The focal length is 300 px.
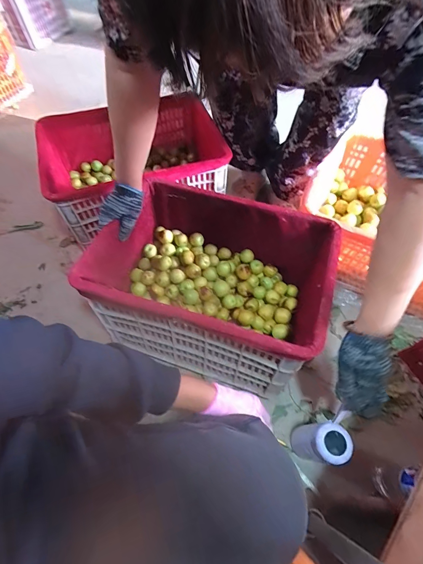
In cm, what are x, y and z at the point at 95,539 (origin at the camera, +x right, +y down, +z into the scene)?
(-11.7, 25.9, 29.8)

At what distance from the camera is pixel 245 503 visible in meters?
0.27

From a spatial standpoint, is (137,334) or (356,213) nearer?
(137,334)

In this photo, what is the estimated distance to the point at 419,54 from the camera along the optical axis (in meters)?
0.29

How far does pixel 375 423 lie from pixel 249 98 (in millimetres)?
846

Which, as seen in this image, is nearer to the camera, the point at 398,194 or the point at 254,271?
the point at 398,194

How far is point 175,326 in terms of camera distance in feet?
1.96

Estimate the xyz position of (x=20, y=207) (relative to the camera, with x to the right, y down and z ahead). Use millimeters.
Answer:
(-699, -273, 1086)

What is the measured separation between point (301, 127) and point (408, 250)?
0.43 m

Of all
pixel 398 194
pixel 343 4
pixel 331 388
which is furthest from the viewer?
pixel 331 388

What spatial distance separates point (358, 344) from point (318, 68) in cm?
40.4

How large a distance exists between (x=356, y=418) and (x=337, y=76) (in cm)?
70.4

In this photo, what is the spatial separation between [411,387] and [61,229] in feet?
3.71

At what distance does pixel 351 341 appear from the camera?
0.49 meters

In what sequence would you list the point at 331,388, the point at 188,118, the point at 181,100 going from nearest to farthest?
the point at 331,388
the point at 181,100
the point at 188,118

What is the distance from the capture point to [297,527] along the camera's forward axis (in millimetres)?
259

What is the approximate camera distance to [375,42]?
305mm

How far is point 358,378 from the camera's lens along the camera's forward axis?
493mm

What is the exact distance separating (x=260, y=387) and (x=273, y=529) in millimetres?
434

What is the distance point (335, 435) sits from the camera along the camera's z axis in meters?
0.54

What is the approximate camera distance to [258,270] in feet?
2.60

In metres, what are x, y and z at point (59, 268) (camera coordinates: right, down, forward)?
(-0.475, -0.044, 0.927)

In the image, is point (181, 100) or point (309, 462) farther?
point (181, 100)
